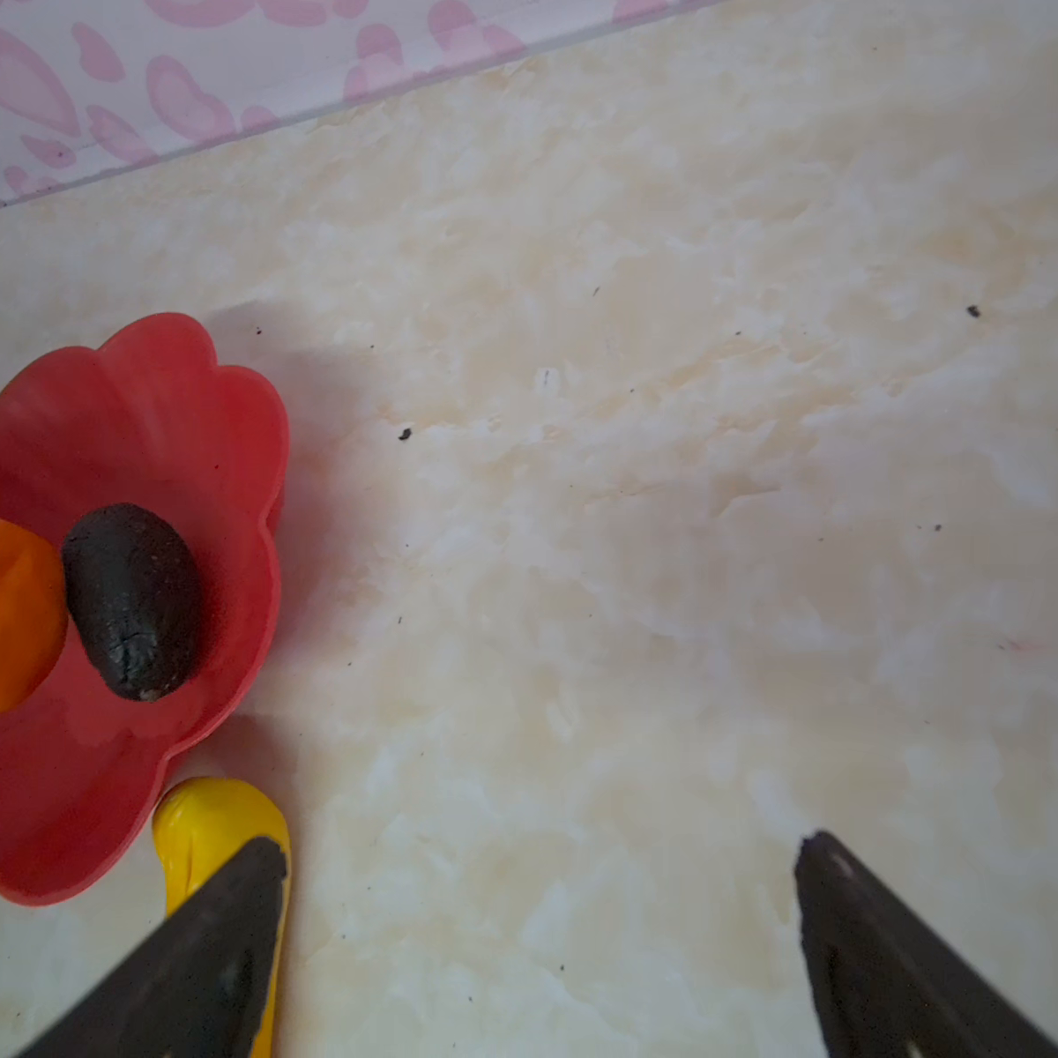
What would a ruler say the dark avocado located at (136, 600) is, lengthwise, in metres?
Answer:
Somewhere around 0.085 m.
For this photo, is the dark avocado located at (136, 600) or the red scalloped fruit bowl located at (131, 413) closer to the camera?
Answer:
The dark avocado is closer.
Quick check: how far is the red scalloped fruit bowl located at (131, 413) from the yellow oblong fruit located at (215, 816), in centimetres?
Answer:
Around 21.3 cm.
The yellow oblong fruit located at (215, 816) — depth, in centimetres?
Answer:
It's about 21.7 cm away.
